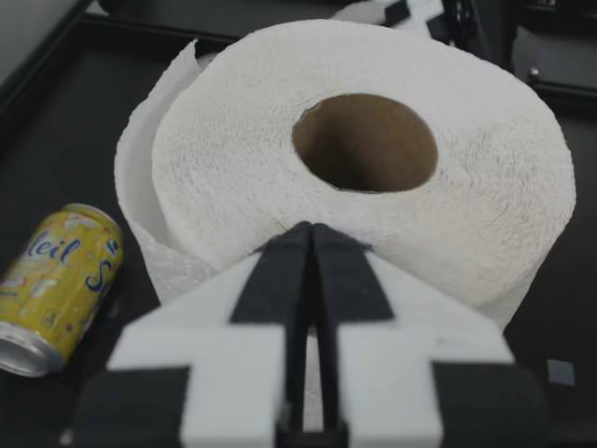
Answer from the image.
(1) With the spot at x=443, y=329 as zero, what's the depth of the spot at x=507, y=213?
Solution: ~0.055 meters.
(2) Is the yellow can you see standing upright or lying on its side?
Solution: lying on its side
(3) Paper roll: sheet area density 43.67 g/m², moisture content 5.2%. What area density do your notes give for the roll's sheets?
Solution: The sheets' area density is given as 43.67 g/m².
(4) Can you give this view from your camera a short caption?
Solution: Paper roll beside a yellow can
(5) How far does the spot at x=206, y=205 lie from the point of view of this shot?
Solution: ~0.126 meters.
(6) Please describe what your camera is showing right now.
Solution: Your black and white gripper is in front of a large white paper roll on a dark surface, with a yellow can to the left.
(7) Tell me whether the cardboard core at x=366, y=142 is closer to the camera than the spot at x=561, y=223.
Solution: No.
